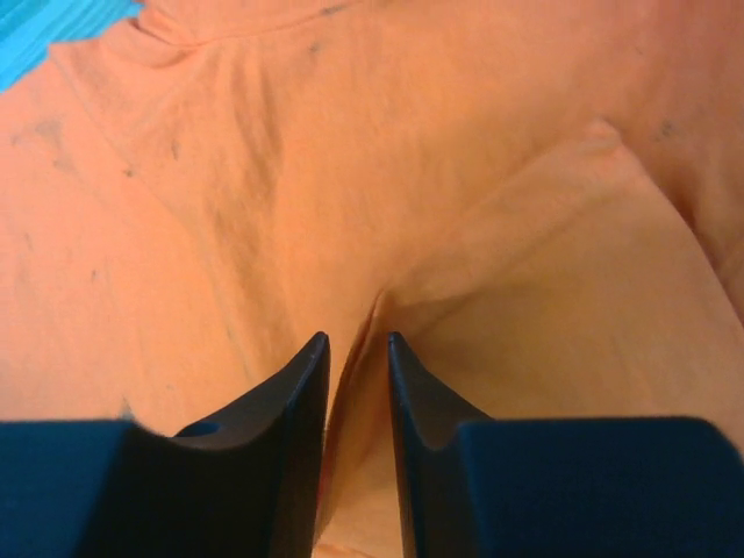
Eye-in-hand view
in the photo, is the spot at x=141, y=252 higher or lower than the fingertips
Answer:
higher
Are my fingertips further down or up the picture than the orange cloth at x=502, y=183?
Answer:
down
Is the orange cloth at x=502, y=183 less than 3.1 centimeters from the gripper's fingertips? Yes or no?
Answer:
no
